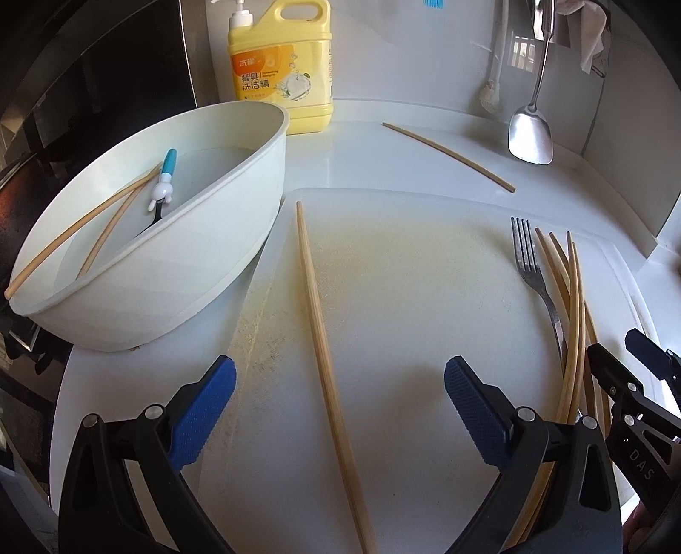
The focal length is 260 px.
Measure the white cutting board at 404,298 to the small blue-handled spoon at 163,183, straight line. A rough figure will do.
Around 22cm, point to point.

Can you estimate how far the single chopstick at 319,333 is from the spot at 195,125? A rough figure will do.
Around 30cm, point to point.

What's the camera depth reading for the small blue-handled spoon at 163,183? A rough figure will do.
Roughly 18cm from the viewpoint.

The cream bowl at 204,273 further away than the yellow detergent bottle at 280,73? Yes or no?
No

